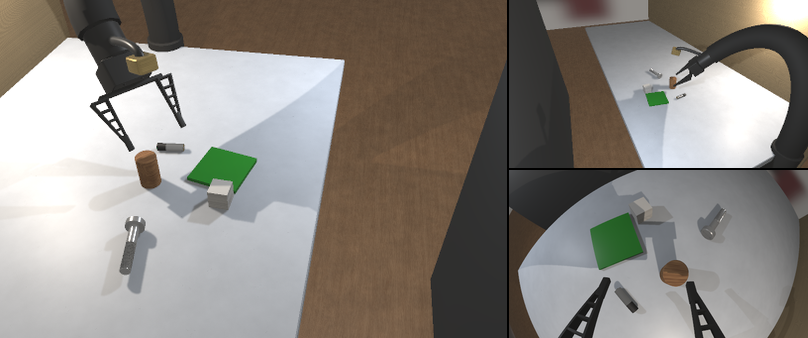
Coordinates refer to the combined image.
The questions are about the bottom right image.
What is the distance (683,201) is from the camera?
23.6cm

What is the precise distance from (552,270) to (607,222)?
19.4 centimetres

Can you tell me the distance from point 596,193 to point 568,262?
19.1 centimetres

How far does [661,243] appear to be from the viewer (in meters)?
0.209

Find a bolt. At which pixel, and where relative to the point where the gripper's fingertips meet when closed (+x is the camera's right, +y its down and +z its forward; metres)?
(710, 231), offset (0.111, -0.077, 0.064)

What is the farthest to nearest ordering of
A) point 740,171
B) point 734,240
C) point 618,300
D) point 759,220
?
point 740,171 → point 759,220 → point 734,240 → point 618,300

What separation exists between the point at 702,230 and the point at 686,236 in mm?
35

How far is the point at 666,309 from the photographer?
18.3 cm

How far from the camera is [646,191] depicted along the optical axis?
0.236m

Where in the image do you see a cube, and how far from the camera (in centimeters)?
(641, 210), 18.6 centimeters

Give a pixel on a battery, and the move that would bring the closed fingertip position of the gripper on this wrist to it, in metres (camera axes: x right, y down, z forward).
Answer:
[626,300], offset (-0.041, 0.045, 0.044)

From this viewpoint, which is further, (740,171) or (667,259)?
(740,171)

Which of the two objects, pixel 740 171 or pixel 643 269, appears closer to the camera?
pixel 643 269

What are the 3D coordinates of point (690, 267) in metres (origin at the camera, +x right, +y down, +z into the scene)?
(0.061, 0.026, 0.202)

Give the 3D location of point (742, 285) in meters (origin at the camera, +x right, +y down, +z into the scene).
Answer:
(0.202, 0.075, 0.200)

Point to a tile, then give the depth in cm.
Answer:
(615, 241), 19.7 cm

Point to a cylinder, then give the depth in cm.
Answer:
(674,273), 14.1 cm

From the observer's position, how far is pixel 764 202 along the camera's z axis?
28.3 centimetres

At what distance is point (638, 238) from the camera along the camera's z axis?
0.684 ft

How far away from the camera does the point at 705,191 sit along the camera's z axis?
25.0 cm

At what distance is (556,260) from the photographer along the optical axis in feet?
0.609

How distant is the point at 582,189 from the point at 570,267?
0.553 m
